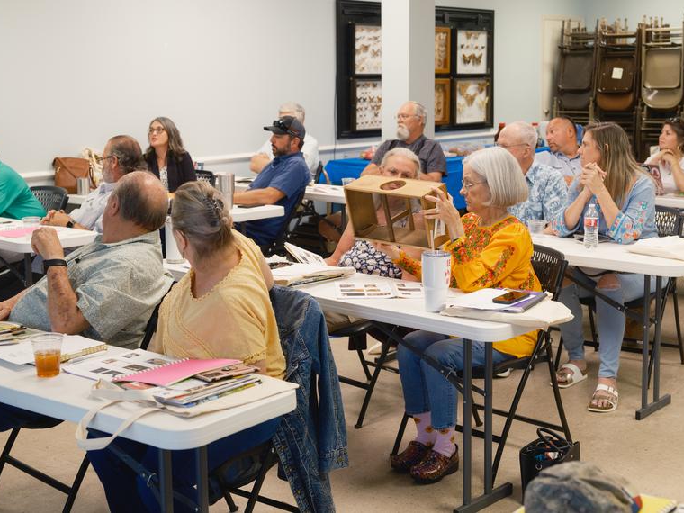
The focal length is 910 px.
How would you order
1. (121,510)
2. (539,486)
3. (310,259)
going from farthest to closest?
(310,259)
(121,510)
(539,486)

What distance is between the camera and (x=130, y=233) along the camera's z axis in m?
3.15

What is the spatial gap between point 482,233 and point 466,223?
16cm

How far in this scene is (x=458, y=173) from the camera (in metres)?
8.76

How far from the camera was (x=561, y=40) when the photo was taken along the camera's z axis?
1223cm

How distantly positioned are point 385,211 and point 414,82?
4295 mm

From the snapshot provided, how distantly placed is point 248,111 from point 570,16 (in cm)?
580

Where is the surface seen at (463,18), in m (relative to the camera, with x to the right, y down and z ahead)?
(1.43, -2.80, 10.73)

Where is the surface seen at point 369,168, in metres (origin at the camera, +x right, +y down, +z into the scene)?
(0.18, -0.57, 5.91)

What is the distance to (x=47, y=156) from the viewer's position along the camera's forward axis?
7245 mm

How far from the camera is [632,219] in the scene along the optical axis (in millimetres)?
4486

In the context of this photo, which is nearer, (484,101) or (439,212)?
(439,212)

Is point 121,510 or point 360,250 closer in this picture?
point 121,510

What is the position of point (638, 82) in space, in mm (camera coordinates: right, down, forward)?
(3650, -2144, 11202)

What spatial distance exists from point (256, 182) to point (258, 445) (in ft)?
13.0

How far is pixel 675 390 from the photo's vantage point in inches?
182

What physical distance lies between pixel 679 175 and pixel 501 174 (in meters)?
3.26

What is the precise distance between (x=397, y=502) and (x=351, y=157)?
660 centimetres

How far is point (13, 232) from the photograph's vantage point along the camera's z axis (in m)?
4.95

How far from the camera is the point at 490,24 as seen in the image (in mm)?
11082

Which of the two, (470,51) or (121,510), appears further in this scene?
(470,51)

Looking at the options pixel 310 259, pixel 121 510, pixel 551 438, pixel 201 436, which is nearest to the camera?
pixel 201 436

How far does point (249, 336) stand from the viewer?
2.61 m
